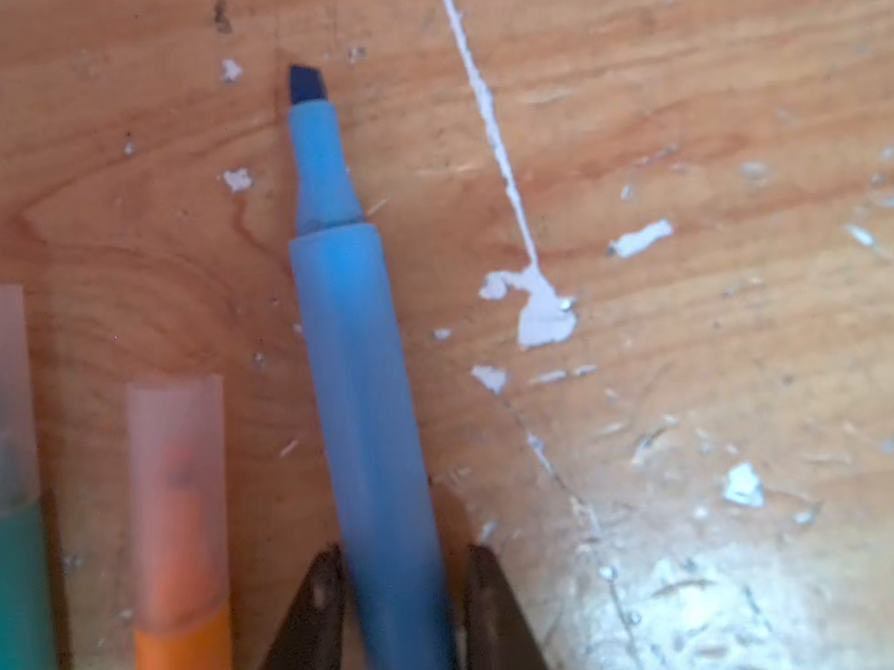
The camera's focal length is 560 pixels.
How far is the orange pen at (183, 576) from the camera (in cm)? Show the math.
Physical span ~ 1.5 cm
Edges: (135, 579), (228, 575)
Apparent span = sqrt((228 - 135)**2 + (579 - 575)**2) = 93 px
Distance = focal length * physical span / apparent span = 560 * 1.5 / 93 = 9.0 cm
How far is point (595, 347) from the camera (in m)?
0.097
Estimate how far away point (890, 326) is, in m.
0.095
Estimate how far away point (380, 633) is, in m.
0.085
